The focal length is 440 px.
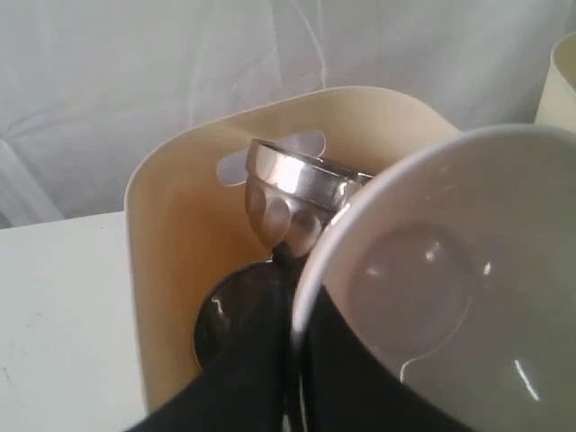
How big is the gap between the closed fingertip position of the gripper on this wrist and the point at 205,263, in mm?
197

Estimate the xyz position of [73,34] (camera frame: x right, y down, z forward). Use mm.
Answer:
(-178, -135, 374)

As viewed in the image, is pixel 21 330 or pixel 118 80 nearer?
pixel 21 330

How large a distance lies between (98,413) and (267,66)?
311mm

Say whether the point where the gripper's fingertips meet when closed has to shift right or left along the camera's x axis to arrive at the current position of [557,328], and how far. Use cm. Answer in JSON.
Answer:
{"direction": "right", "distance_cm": 8.7}

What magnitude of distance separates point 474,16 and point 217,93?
24.5 centimetres

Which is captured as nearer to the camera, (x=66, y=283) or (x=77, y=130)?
(x=66, y=283)

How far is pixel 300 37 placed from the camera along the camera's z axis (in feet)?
1.300

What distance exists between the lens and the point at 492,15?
403 millimetres

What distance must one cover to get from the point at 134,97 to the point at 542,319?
0.381 meters

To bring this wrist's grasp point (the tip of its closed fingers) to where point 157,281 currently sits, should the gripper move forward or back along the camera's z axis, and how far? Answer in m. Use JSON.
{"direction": "forward", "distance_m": 0.116}

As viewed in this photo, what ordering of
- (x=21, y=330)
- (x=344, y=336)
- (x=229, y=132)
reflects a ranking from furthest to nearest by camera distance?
(x=21, y=330) > (x=229, y=132) > (x=344, y=336)

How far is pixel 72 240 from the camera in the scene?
432 millimetres

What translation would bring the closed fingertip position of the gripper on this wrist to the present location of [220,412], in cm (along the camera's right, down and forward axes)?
(-1.1, -0.1, -5.7)

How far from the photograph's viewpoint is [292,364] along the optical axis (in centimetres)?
9.2

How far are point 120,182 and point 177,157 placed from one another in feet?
0.814

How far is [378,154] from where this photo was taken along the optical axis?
295 millimetres

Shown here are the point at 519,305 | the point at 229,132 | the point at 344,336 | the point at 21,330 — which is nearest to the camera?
the point at 344,336

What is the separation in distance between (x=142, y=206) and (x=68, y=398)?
171 millimetres

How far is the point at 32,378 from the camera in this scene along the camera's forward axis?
331mm

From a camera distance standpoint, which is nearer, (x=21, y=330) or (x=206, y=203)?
(x=206, y=203)

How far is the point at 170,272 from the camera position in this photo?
0.257 m

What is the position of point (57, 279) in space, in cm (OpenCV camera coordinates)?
(-20.4, 7.4, 39.9)

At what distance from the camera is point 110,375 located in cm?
32.6

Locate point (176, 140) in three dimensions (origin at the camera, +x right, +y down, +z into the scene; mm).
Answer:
(-68, -34, 275)

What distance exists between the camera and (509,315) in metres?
0.151

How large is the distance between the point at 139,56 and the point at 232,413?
15.16 inches
